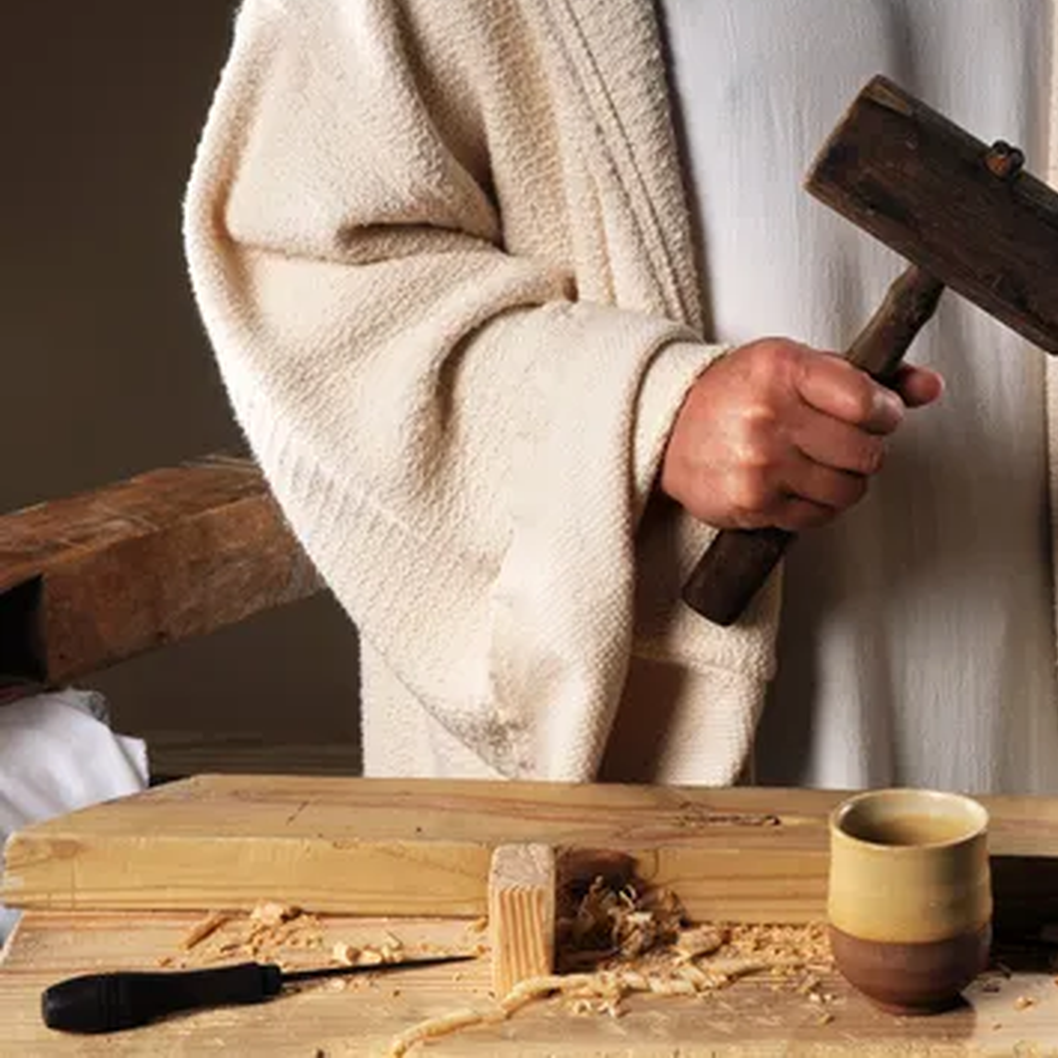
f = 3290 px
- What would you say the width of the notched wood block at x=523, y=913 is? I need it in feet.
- Roughly 0.1 feet.
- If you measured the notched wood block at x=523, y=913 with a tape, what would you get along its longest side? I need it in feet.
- Roughly 0.2 feet.
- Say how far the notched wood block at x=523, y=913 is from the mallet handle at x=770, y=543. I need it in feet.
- Roughly 0.9 feet.
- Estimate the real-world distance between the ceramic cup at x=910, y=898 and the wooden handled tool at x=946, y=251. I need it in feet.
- Roughly 1.1 feet.
